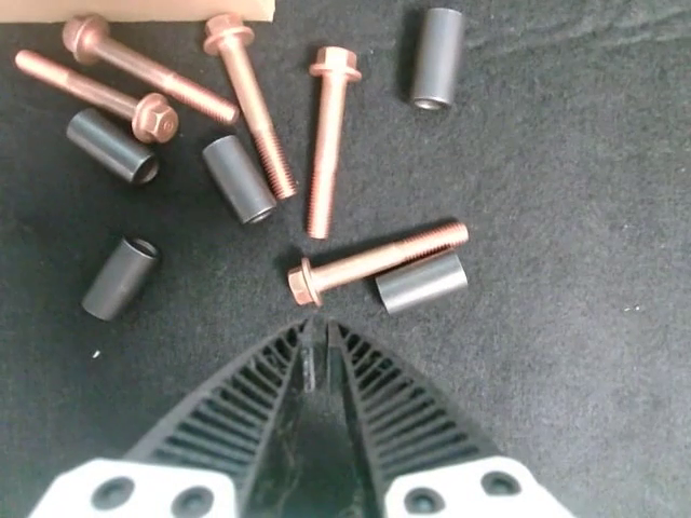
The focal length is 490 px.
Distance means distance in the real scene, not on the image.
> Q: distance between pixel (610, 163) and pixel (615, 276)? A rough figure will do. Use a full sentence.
Measured point to point, pixel (610, 163) and pixel (615, 276) are 5 centimeters apart.
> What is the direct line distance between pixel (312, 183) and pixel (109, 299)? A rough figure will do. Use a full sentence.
The direct distance between pixel (312, 183) and pixel (109, 299) works out to 10 centimeters.
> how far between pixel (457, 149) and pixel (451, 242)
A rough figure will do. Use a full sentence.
The estimated distance from pixel (451, 242) to pixel (457, 149) is 4 centimeters.
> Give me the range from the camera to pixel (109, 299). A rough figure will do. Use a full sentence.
Measured from the camera, pixel (109, 299) is 21 centimeters away.
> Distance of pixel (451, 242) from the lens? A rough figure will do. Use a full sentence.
Along the camera's viewing axis, pixel (451, 242) is 20 centimeters out.
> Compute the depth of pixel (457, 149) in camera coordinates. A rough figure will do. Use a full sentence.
Measured from the camera, pixel (457, 149) is 20 centimeters away.
